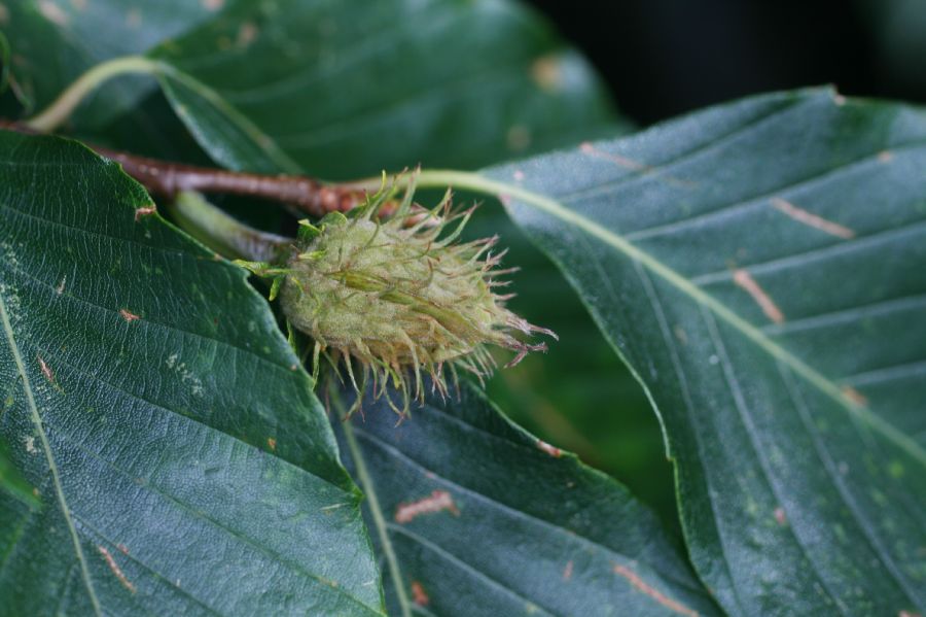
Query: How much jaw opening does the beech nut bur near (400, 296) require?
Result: 2 cm
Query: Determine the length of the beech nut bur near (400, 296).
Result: 3 cm
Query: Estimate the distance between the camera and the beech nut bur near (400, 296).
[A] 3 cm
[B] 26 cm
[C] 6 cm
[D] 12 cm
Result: [D]
